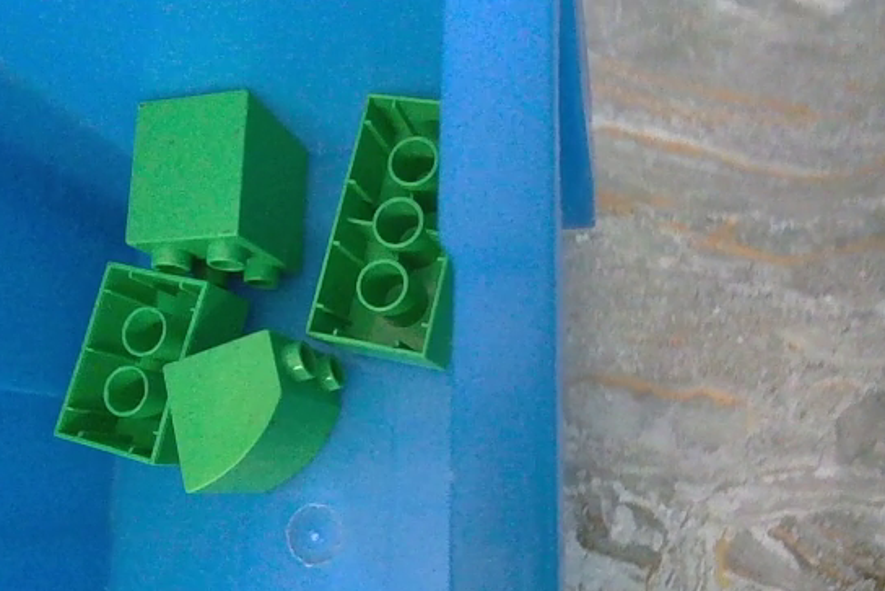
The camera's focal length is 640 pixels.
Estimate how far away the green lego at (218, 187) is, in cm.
15.3
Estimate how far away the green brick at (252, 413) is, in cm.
15.4
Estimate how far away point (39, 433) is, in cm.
16.0
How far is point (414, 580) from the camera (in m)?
0.16
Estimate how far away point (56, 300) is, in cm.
16.9
